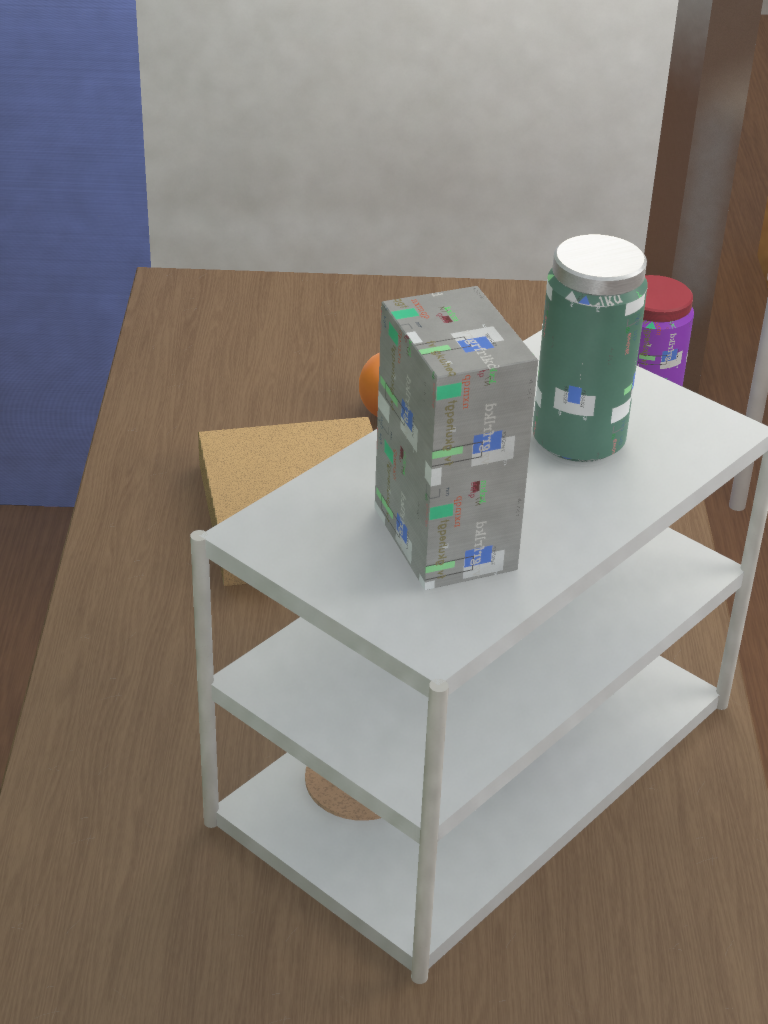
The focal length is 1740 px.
Input: Quick check: how far is the box at [453, 434] from the jar at [589, 347] in centimeters? Format: JSON
Output: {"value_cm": 17}
Input: What's the distance to the point at [394, 950] from the camera position in centimeters? Format: JSON
Output: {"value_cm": 125}
Input: ok so the jar at [589, 347] and the point at [372, 425], which one is further away from the camera in this shot
Format: JSON
Output: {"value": "point at [372, 425]"}
Input: Not the pixel distance, the real one: how far is the point at [359, 592] from the point at [394, 950] in centimeters? Format: JSON
Output: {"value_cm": 28}
Input: How far does the camera sit from the point at [426, 174] in centimeters? Format: JSON
Output: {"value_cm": 216}
Input: What's the spatial distance between the point at [411, 312] and the point at [569, 174] in centimeters? Format: JSON
Output: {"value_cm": 112}
Input: What's the distance from my viewpoint to the box at [453, 434] in centimeters? Format: JSON
Output: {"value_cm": 107}
